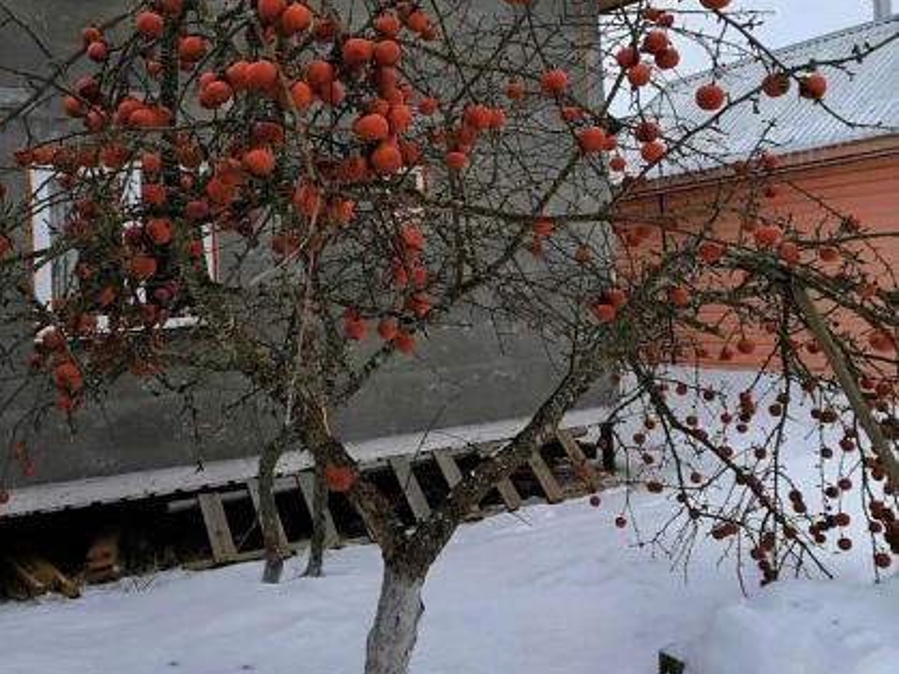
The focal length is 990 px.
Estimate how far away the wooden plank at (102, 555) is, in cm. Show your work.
Opposite edges: (105, 532), (105, 583)
Physical span ≈ 30.8 cm
Apparent span = 583 − 532 = 51 px
Depth = focal length × physical span ÷ apparent span = 990 × 30.8 ÷ 51 = 597.9 cm
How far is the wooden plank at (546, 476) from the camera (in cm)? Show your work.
Opposite edges: (531, 455), (560, 501)
Physical span ≈ 40.3 cm
Apparent span = √((560 − 531)² + (501 − 455)²) = 54 px
Depth = focal length × physical span ÷ apparent span = 990 × 40.3 ÷ 54 = 738.8 cm
